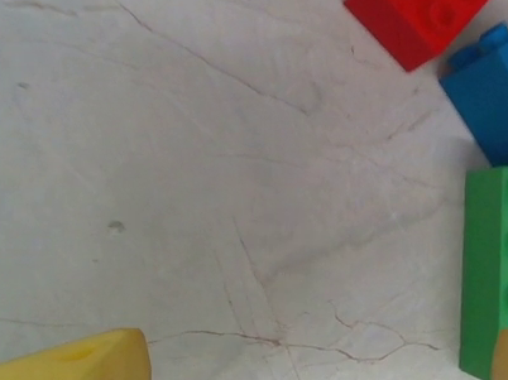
For the red lego seen at <416, 0> to line up with the gripper, a person would need to move it in this view to the left.
best vertical move in the frame to get away from the red lego seen at <416, 0>: down
